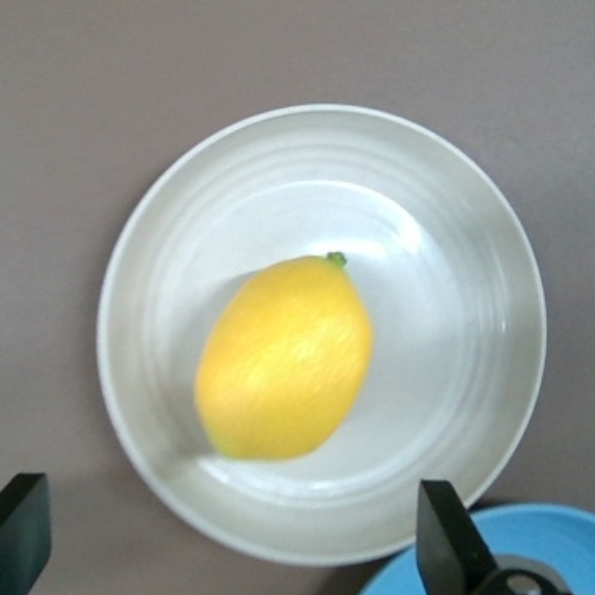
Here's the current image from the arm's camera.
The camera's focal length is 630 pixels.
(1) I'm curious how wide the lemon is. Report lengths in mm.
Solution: 63 mm.
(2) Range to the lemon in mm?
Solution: 222 mm.
